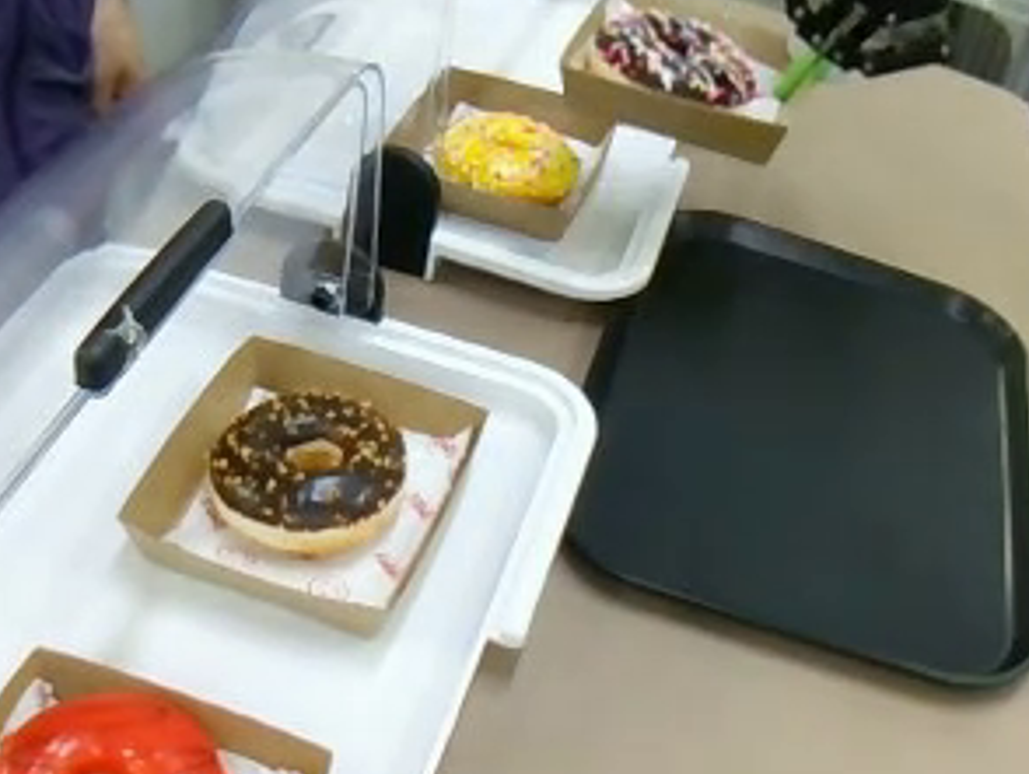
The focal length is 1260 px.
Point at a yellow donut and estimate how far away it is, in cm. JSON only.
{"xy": [509, 155], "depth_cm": 78.2}
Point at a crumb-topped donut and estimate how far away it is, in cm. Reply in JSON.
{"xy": [680, 57], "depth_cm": 70.0}
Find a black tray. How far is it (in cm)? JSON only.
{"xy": [813, 471], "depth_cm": 67.9}
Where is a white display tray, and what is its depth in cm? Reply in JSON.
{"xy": [50, 576], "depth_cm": 54.5}
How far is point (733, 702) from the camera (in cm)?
56.4
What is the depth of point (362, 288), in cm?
64.3
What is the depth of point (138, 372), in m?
0.642
